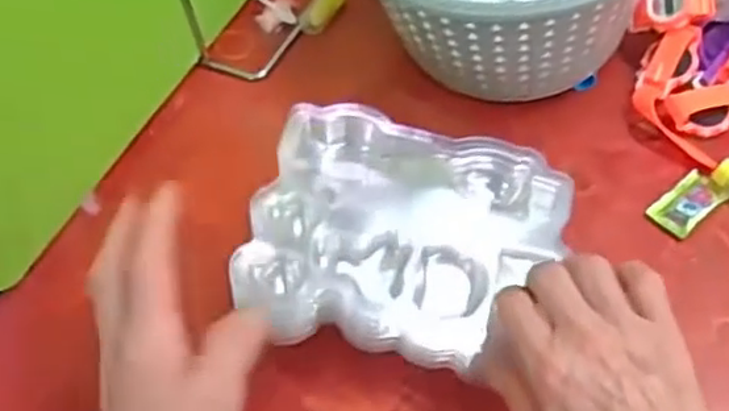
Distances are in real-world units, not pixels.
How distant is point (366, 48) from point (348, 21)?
0.096 ft

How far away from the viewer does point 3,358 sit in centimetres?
48.4

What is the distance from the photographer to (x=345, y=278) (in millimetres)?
437

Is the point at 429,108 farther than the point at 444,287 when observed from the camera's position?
Yes

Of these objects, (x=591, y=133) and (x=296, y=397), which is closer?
(x=296, y=397)

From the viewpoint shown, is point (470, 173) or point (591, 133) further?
point (591, 133)

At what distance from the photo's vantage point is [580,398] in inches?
13.74

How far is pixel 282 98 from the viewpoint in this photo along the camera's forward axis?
599 millimetres

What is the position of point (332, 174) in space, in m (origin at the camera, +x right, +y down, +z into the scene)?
(-0.016, -0.017, 0.469)

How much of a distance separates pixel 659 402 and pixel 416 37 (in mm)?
292

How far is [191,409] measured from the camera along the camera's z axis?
0.349 m

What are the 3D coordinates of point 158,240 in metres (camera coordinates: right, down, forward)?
(-0.092, 0.017, 0.381)

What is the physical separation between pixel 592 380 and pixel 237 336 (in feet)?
0.534

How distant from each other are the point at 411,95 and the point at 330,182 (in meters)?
0.151

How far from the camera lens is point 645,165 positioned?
534 mm

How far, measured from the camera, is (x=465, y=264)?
43.4cm

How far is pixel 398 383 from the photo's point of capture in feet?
1.503

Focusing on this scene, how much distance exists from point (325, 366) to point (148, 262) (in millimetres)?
139

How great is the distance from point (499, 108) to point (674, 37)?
0.444 feet

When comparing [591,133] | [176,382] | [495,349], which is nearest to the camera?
[176,382]

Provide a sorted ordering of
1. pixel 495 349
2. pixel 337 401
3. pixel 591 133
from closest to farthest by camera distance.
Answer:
pixel 495 349, pixel 337 401, pixel 591 133

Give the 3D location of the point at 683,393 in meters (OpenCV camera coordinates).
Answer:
(0.147, 0.086, 0.348)

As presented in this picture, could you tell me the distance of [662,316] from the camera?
0.368 m
